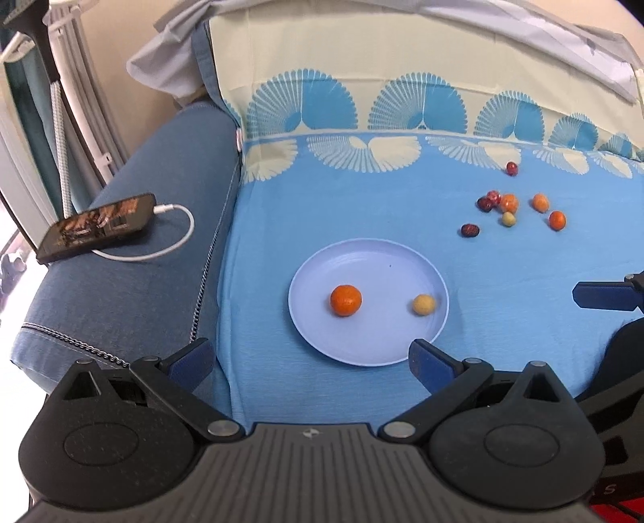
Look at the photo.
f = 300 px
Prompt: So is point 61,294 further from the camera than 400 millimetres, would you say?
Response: No

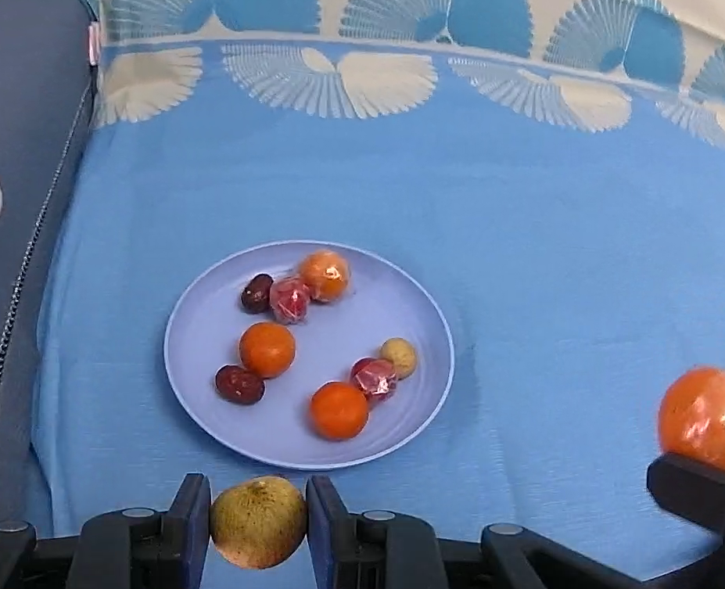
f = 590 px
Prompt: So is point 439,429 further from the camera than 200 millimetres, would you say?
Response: Yes

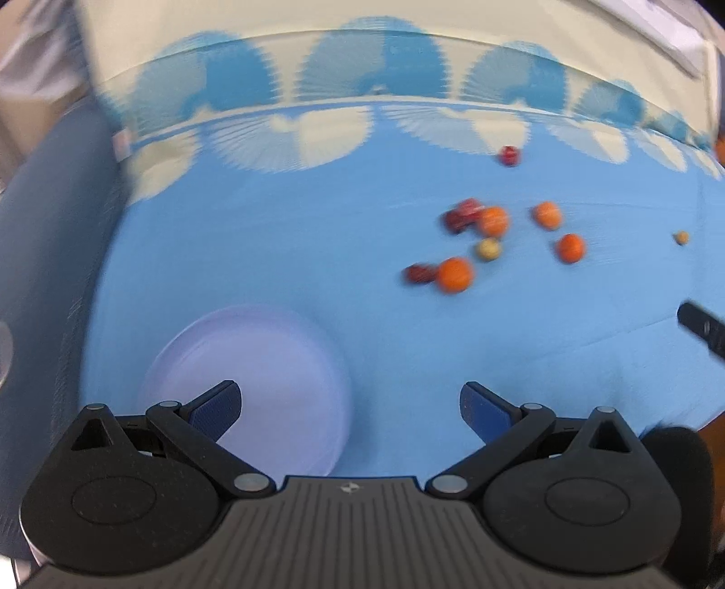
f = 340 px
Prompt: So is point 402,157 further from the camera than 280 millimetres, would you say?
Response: Yes

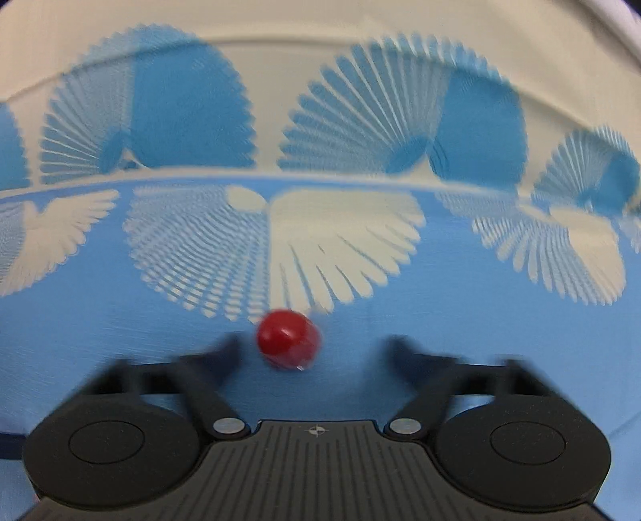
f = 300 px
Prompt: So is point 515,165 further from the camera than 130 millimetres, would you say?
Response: Yes

